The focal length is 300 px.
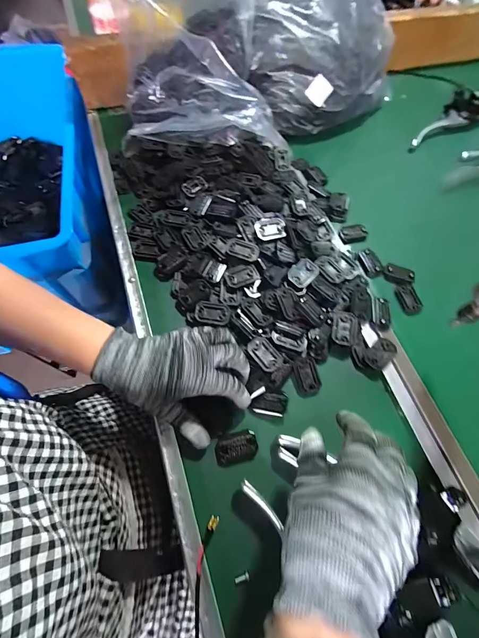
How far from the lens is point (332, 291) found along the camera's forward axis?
0.382 meters

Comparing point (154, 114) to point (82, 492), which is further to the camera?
point (154, 114)

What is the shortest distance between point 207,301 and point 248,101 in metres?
0.308

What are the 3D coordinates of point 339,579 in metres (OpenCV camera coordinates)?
(0.055, 0.145, 0.165)

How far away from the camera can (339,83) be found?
49.3 cm

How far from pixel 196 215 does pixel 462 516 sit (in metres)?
0.454

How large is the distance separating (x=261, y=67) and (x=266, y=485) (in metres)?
0.594

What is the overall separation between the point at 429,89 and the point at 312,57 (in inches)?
12.87

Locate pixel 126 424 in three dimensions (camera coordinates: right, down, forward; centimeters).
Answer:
(-15.5, 14.6, 40.8)

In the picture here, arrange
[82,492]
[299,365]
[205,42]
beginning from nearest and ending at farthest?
[82,492]
[299,365]
[205,42]

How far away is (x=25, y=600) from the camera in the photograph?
5.82 inches

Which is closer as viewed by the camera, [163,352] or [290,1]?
[163,352]

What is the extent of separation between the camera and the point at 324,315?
371mm

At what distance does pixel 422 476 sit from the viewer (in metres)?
0.308

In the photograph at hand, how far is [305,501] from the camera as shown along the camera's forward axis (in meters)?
0.200

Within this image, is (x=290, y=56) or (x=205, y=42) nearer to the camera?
(x=205, y=42)

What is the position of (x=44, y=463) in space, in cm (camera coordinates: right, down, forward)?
(-13.8, 10.3, 21.1)

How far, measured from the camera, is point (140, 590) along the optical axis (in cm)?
31.1

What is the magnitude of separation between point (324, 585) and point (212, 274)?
1.025ft

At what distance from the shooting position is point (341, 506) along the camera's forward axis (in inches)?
7.37

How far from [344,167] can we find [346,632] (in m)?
0.619

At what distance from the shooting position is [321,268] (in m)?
0.392

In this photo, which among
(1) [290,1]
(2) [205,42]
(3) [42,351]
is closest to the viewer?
(3) [42,351]
